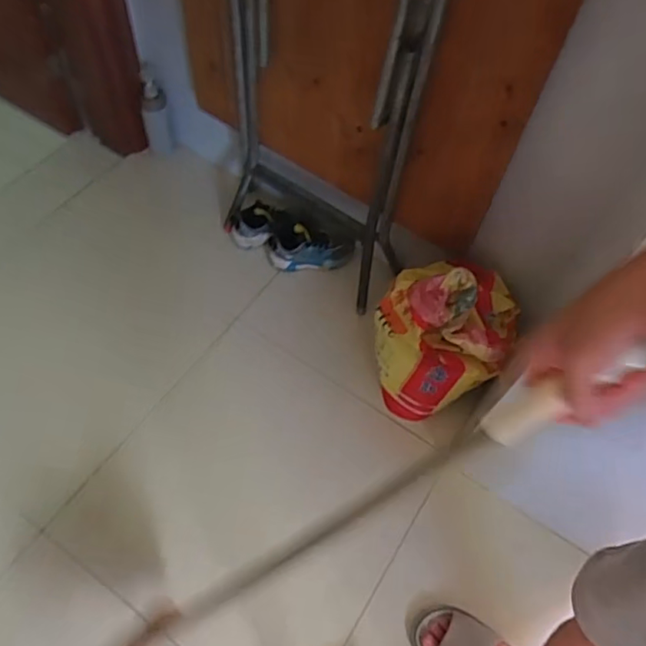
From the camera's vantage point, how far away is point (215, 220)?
165.2 centimetres

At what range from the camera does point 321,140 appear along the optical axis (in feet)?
3.904

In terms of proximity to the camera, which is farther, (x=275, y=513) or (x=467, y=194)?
(x=275, y=513)

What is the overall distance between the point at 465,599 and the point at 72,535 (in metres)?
0.742

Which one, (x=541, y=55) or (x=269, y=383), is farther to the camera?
(x=269, y=383)

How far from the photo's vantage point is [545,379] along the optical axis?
43.5 centimetres

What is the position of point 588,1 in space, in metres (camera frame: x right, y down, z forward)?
(0.391, -0.474, 0.808)

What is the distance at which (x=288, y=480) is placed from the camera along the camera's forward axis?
4.481 feet

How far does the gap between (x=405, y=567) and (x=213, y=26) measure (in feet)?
3.726

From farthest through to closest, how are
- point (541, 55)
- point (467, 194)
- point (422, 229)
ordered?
1. point (422, 229)
2. point (467, 194)
3. point (541, 55)

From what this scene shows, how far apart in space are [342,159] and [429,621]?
921 millimetres

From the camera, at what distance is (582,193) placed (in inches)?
45.41

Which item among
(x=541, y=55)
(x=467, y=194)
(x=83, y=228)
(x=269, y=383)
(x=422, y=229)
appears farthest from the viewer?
(x=83, y=228)

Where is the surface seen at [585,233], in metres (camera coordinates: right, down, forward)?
(0.567, -0.193, 1.207)

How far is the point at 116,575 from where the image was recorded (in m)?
1.087

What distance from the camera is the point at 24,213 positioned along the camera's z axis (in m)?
1.608

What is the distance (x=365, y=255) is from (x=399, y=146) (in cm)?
35.7

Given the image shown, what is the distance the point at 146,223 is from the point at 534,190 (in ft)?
3.482

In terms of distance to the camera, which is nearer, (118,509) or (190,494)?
(118,509)

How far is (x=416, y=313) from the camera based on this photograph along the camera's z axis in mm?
1058

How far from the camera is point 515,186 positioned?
3.782 ft

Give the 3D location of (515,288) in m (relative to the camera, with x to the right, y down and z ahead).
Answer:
(0.436, -0.079, 1.278)

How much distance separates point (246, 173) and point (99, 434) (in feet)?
2.712
